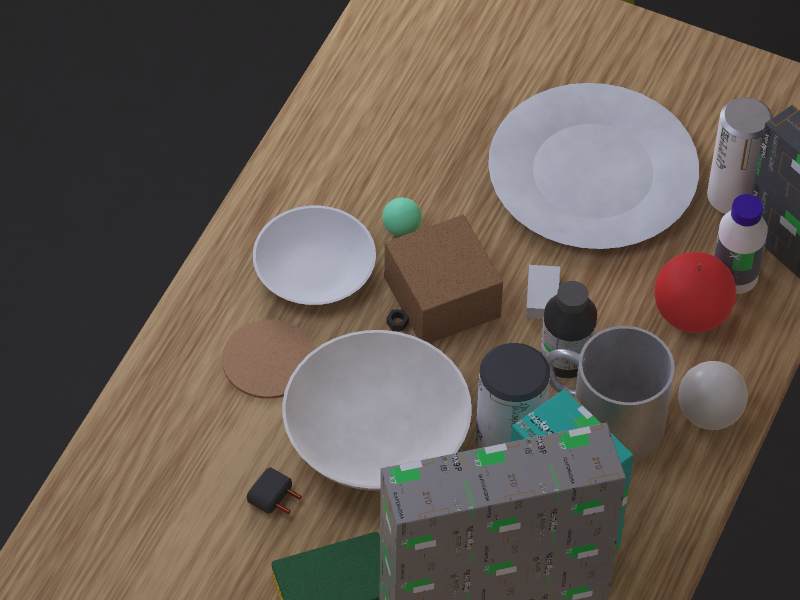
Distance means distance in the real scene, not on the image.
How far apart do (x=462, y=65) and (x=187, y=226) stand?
1.074 meters

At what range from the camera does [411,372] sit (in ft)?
8.742

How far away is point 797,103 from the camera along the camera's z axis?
9.499 ft

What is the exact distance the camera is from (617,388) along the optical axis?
2.678 meters

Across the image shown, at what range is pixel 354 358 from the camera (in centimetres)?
266.5

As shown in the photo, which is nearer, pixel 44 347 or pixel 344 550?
pixel 344 550

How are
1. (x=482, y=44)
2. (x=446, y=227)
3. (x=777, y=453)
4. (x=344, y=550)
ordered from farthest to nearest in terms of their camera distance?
1. (x=777, y=453)
2. (x=482, y=44)
3. (x=446, y=227)
4. (x=344, y=550)

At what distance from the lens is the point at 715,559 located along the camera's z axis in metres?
3.609

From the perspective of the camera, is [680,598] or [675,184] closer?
[680,598]

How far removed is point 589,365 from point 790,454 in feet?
3.752

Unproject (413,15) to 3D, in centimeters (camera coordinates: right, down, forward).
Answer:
(1.5, -30.8, 296.1)

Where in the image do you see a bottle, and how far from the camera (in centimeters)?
(743, 241), 268.3 centimeters

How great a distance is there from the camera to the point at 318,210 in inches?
109.42

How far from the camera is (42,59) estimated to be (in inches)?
161.25

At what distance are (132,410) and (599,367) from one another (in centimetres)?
45.6

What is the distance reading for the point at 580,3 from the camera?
117.07 inches

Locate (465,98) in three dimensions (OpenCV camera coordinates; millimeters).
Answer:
(69, -214, 2895)

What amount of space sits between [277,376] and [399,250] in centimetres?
17.4

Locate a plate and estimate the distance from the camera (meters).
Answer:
(593,165), 2.839 meters
